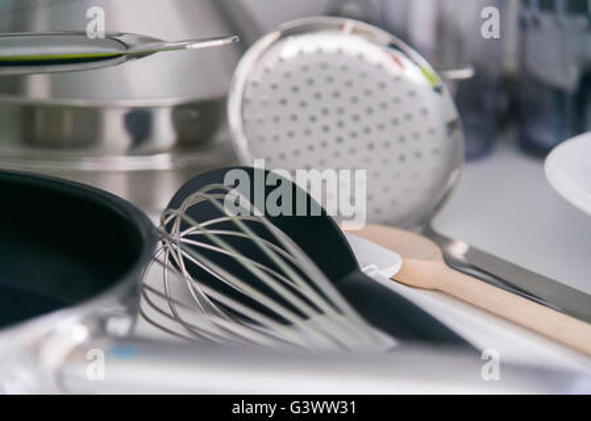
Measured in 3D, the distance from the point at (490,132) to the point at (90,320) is 0.399 m.
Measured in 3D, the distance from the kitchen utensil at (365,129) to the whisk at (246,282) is 0.122 m.
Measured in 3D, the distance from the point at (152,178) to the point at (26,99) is 0.069 m.
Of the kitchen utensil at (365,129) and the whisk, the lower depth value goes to the whisk.
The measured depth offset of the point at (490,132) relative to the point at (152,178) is 0.136 m.
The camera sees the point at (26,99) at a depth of 0.591 m.
